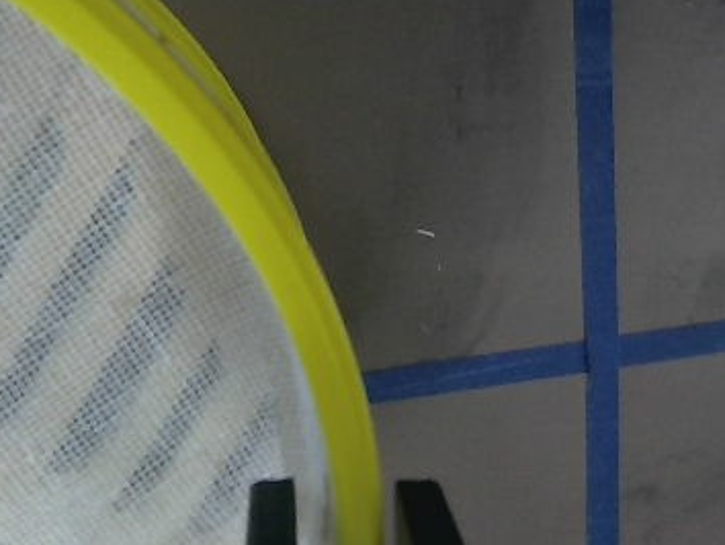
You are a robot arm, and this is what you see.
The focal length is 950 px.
Prompt: Which one's nearer, the spot at (x=580, y=212) or the spot at (x=257, y=449)?
Response: spot at (x=257, y=449)

Prompt: Please tell me the depth of the spot at (x=674, y=294) as seen from the camera. In millimetres, please. Number only.
Response: 272

Prompt: Distance from the spot at (x=209, y=50) to the spot at (x=674, y=294) in millimetres? Number only.
Response: 144

